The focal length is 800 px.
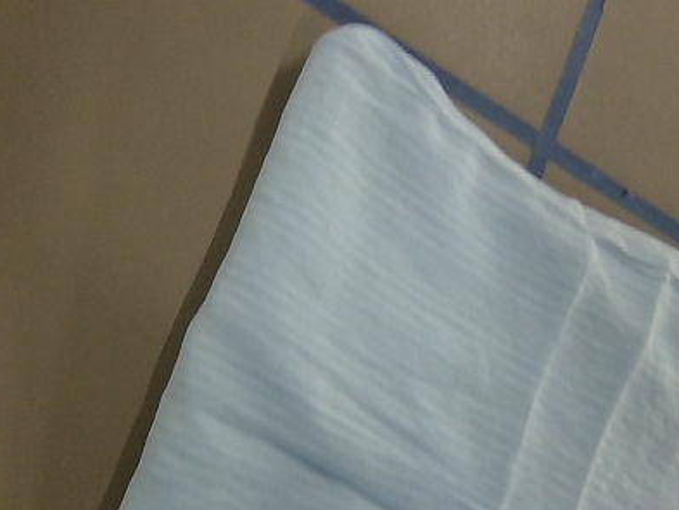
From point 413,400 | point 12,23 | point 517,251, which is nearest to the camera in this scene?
point 12,23

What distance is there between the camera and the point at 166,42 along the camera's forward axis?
0.286 m

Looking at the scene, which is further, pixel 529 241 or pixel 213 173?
pixel 529 241

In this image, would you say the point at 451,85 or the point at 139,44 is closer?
the point at 139,44

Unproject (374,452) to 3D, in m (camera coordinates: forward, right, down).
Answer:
(0.301, 0.013, 0.074)

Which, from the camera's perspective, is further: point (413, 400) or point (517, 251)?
point (517, 251)

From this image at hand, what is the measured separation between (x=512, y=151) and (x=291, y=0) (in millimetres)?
120

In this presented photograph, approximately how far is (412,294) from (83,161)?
0.441ft

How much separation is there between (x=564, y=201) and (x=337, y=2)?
13.0 cm

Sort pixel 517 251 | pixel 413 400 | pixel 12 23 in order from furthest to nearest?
1. pixel 517 251
2. pixel 413 400
3. pixel 12 23

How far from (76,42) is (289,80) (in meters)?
0.079

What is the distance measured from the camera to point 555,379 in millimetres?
352

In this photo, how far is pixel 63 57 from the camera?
10.60 inches

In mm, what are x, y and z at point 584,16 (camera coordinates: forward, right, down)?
(393, 115, -112)

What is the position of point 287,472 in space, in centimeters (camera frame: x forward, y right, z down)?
(28.3, -1.8, 7.8)

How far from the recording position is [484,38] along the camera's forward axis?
37.0 cm

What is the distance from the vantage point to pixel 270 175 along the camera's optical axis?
29.2 cm

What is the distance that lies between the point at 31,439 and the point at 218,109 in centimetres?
13.2

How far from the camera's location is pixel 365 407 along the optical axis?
301mm

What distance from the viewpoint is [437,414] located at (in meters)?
0.321

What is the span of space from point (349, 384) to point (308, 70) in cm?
11.9

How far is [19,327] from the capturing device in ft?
0.838

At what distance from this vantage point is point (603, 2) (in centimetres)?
39.8
